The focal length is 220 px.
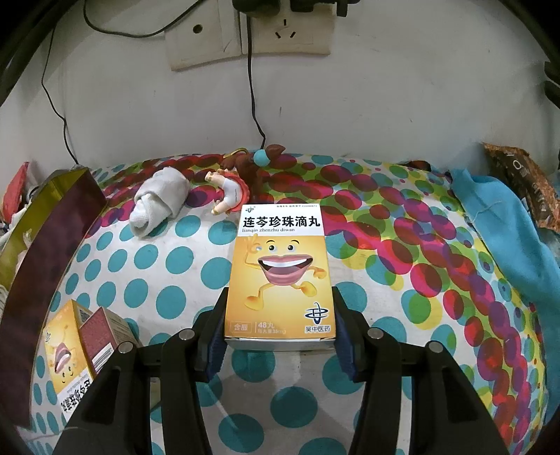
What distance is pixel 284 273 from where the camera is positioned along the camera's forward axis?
111 millimetres

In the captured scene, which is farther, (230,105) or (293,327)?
(230,105)

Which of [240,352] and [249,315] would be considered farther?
[240,352]

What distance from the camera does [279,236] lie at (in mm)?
125

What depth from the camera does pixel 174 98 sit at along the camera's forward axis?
0.214 metres

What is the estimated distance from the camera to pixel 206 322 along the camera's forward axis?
80 millimetres

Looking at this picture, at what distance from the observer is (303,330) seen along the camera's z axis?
9.1cm

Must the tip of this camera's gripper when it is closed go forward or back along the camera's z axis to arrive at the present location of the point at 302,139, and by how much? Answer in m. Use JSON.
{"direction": "forward", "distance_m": 0.133}

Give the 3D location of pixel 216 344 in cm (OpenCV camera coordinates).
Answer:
(-2.4, 4.0, 7.3)

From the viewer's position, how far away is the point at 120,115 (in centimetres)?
21.8

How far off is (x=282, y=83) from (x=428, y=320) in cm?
27.6

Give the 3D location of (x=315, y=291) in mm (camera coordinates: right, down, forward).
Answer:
(18, 26, 103)

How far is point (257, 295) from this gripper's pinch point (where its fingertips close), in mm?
30

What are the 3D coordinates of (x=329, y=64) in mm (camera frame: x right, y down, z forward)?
(56, -197, 181)

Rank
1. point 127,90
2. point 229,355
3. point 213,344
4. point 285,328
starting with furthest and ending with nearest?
point 127,90 → point 229,355 → point 285,328 → point 213,344

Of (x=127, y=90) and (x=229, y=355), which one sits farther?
(x=127, y=90)

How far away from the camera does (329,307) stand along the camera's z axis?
3.78 inches

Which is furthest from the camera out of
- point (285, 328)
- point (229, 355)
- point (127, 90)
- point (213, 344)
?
point (127, 90)

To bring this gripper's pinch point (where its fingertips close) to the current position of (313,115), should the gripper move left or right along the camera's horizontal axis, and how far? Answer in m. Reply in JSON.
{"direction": "right", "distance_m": 0.041}

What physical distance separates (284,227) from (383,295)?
0.292ft

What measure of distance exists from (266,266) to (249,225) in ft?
0.097

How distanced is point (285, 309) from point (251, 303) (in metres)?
0.016

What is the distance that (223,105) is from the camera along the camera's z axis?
0.230 metres

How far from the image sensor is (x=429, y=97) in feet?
0.599

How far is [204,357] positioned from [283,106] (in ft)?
0.863

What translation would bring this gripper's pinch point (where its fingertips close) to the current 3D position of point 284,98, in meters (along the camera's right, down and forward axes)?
(0.005, -0.204, 0.091)

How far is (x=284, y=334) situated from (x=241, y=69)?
10.44 inches
